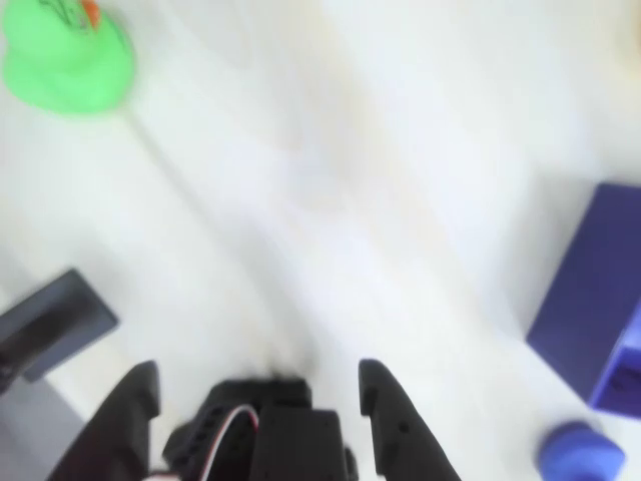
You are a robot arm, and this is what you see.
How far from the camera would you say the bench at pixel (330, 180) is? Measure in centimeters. 26
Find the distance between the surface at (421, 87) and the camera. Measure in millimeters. 259
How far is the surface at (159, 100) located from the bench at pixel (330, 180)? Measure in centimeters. 14
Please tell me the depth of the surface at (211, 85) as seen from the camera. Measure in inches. 10
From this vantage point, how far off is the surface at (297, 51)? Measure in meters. 0.25
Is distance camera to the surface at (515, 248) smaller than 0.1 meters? No.
